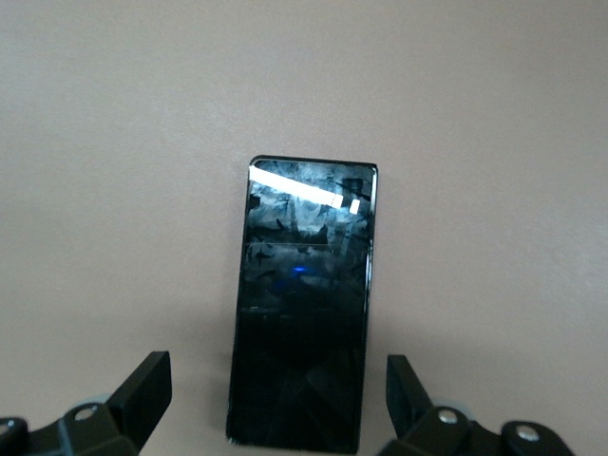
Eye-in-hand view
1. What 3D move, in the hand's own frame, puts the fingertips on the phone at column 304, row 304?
right 0.4 in / up 0.7 in / forward 1.2 in
